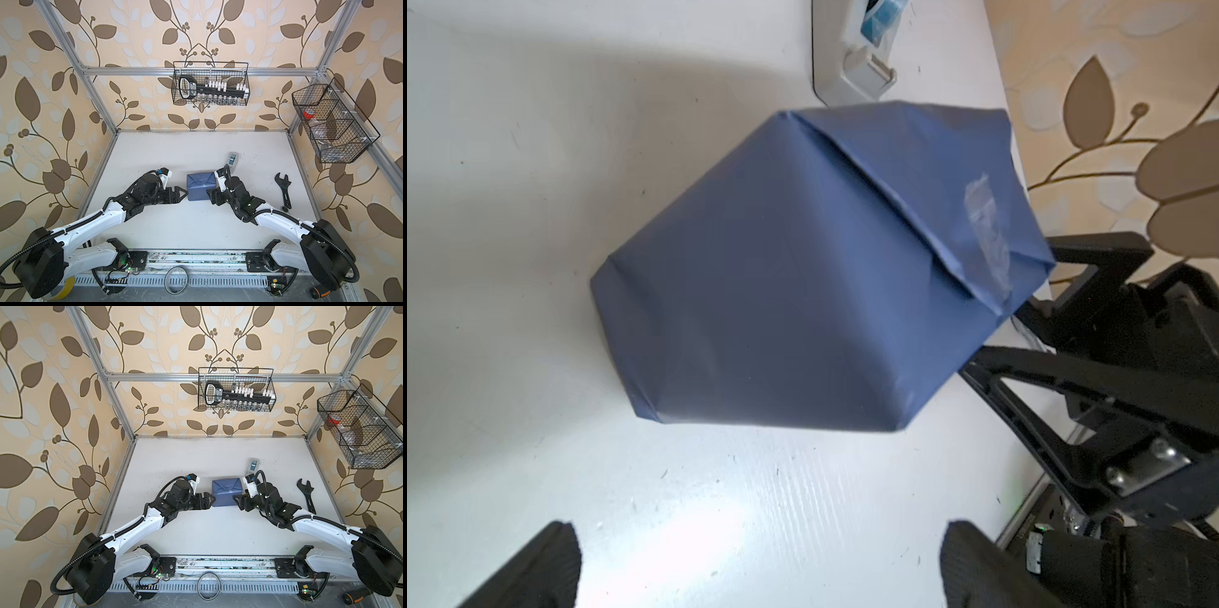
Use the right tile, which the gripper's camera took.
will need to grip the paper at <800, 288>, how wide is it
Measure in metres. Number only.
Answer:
0.073
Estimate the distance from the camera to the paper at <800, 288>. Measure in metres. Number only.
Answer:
0.100
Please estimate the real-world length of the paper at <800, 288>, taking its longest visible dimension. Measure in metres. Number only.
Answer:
0.185
